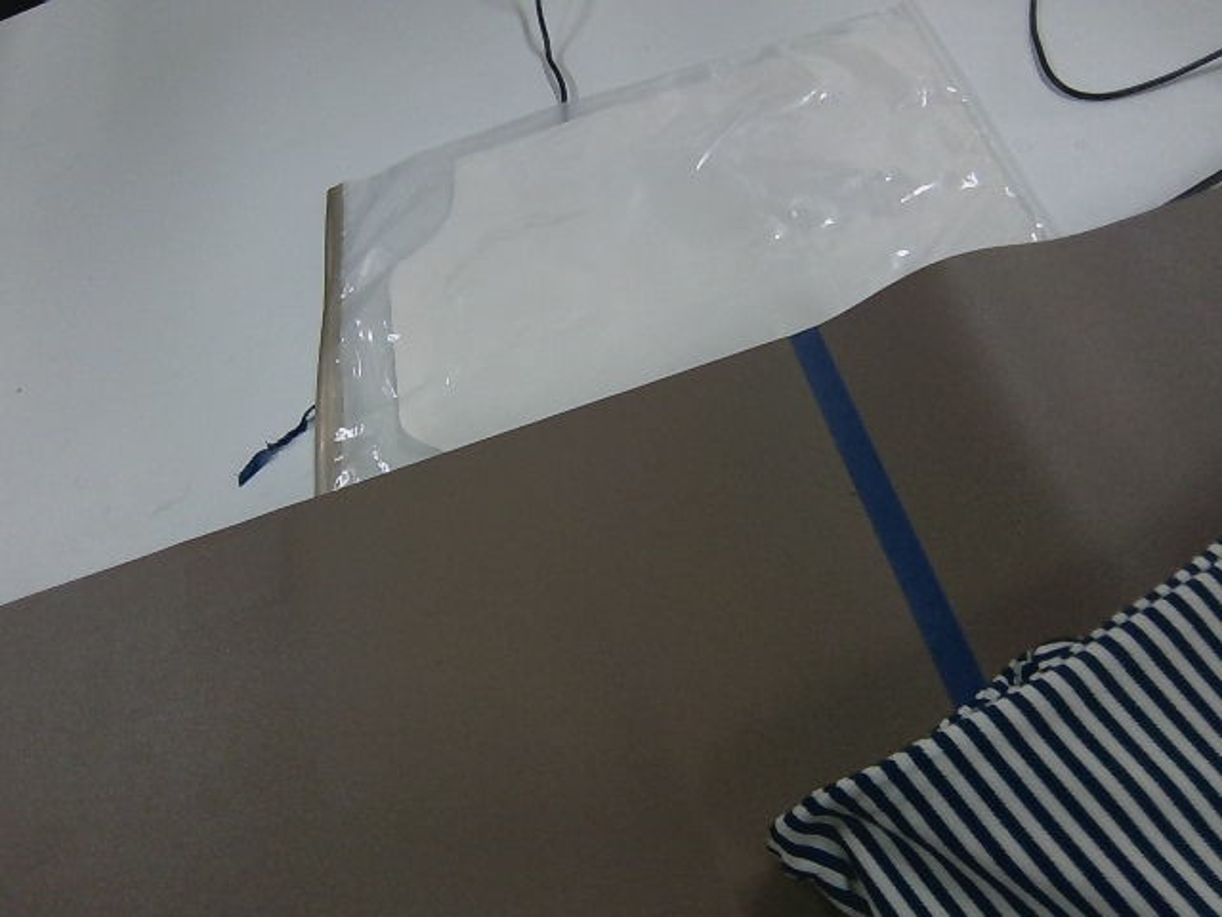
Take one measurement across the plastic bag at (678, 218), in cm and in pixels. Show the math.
Physical size ~ 37.8 cm
Opposite edges: (323, 339), (978, 116)
Size in pixels = sqrt((978 - 323)**2 + (339 - 116)**2) = 692 px
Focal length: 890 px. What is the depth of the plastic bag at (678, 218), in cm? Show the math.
Distance from the camera = focal length * physical size / size in pixels = 890 * 37.8 / 692 = 48.6 cm
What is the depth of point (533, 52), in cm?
59.0
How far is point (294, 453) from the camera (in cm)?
47.1
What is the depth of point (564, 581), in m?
0.281
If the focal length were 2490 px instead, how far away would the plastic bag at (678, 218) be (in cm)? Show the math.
Distance from the camera = focal length * physical size / size in pixels = 2490 * 37.8 / 692 = 136.0 cm
